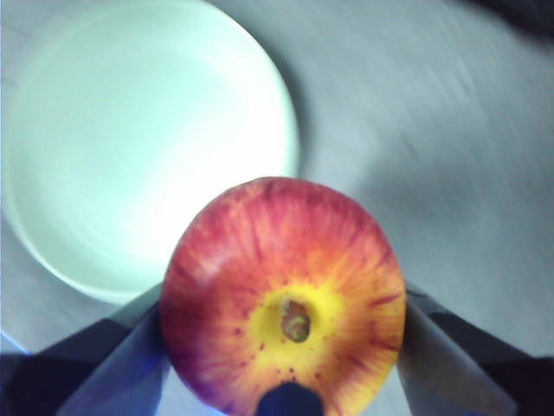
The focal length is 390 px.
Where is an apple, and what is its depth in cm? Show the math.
Location: (283, 290)
Edge pixels: (161, 295), (405, 295)
Apparent size = 405 - 161 = 244 px
Physical size ≈ 6.7 cm
Distance from the camera = focal length * physical size / apparent size = 390 * 6.7 / 244 = 10.7 cm
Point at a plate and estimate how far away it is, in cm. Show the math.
Location: (151, 106)
Edge pixels: (11, 225), (251, 36)
Apparent size = sqrt((251 - 11)^2 + (225 - 36)^2) = 305 px
Physical size ≈ 22.1 cm
Distance from the camera = focal length * physical size / apparent size = 390 * 22.1 / 305 = 28.3 cm
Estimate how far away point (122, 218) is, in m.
0.279
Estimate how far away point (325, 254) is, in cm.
10.0
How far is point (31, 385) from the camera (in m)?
0.071
